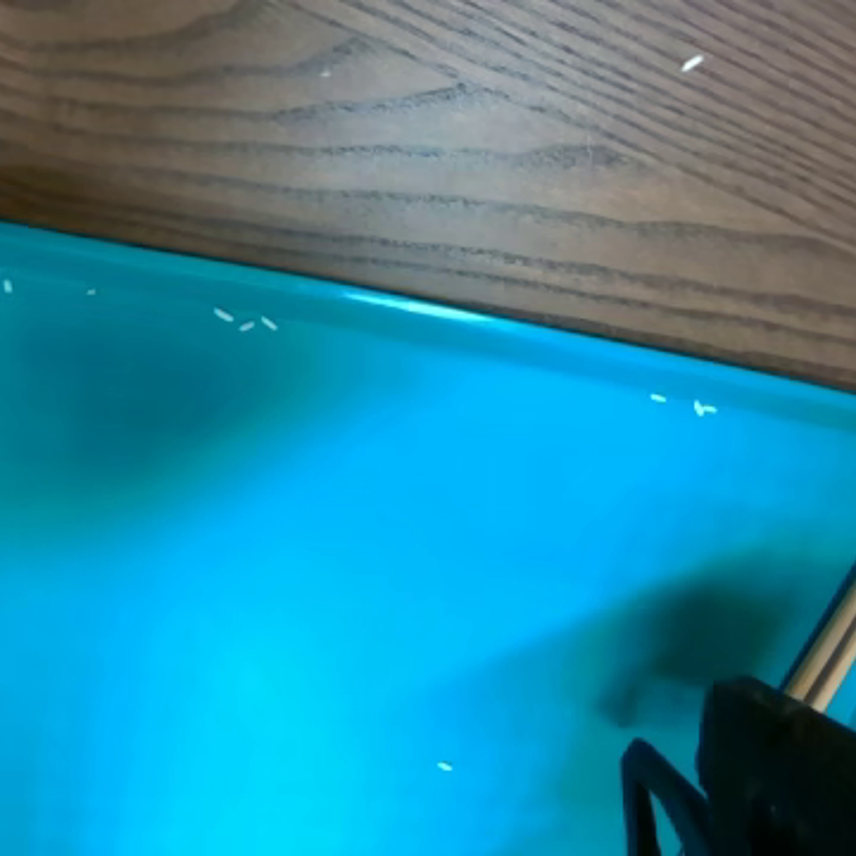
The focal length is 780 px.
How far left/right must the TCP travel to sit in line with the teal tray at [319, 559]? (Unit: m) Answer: 0.005 m to the left
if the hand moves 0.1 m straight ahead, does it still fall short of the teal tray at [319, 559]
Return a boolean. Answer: true
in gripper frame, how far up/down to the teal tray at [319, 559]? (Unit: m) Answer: 0.088 m down
